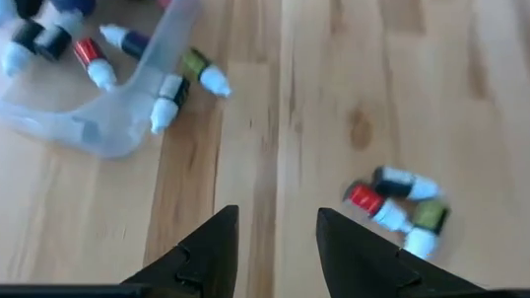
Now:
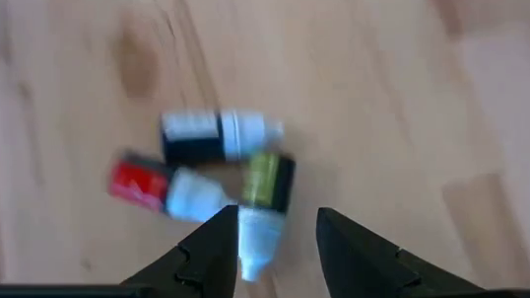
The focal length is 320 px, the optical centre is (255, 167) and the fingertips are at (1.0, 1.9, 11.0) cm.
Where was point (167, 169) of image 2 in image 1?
[380, 196]
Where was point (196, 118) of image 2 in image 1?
[402, 173]
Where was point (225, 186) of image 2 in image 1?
[408, 213]
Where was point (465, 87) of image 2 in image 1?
out of view
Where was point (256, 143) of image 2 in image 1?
[429, 194]
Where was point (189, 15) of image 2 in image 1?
[395, 108]
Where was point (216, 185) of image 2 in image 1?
[403, 212]
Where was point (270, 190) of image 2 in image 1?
[432, 222]
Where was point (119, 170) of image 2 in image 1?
[354, 190]
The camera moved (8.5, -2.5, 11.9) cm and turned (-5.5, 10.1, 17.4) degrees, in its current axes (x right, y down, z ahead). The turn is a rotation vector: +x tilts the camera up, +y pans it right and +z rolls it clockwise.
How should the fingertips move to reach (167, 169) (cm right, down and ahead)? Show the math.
In image 1: (380, 196)
Lens distortion: small
Corrected for the turn = (380, 196) rotated by (5.5, -10.1, -17.4) degrees = (318, 136)
Shift in x = 318 - 167 = 151 px
Pixels from centre = 318 - 255 = 63 px
Depth = (focal length * move right - pixels from centre * move ahead) / shift = (320 * 8.5 - 63 * 11.9) / 151 = (2720 - 749.7) / 151 = 1970.3 / 151 = 13.0 cm
Right of the camera = (x - centre x) * depth / focal length = (167 - 255) * 13.0 / 320 = -3.6 cm
Down from the camera = (y - centre y) * depth / focal length = (169 - 167) * 13.0 / 320 = 0.1 cm
From the fingertips = (right, down, depth) - fingertips = (-3.6, 0.1, 13.0) - (1.0, 1.9, 11.0) = (-4.6, -1.8, 2.0) cm
Between the fingers? no
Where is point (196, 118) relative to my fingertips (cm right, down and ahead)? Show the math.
In image 1: (402, 173)
Lens distortion: small
Corrected for the turn = (402, 173) rotated by (5.5, -10.1, -17.4) degrees = (331, 109)
Shift in x = 331 - 196 = 135 px
Pixels from centre = 331 - 255 = 76 px
Depth = (focal length * move right - pixels from centre * move ahead) / shift = (320 * 8.5 - 76 * 11.9) / 135 = (2720 - 904.4) / 135 = 1815.6 / 135 = 13.4 cm
Right of the camera = (x - centre x) * depth / focal length = (196 - 255) * 13.4 / 320 = -2.5 cm
Down from the camera = (y - centre y) * depth / focal length = (118 - 167) * 13.4 / 320 = -2.1 cm
From the fingertips = (right, down, depth) - fingertips = (-2.5, -2.1, 13.4) - (1.0, 1.9, 11.0) = (-3.5, -4.0, 2.4) cm
Between the fingers? no
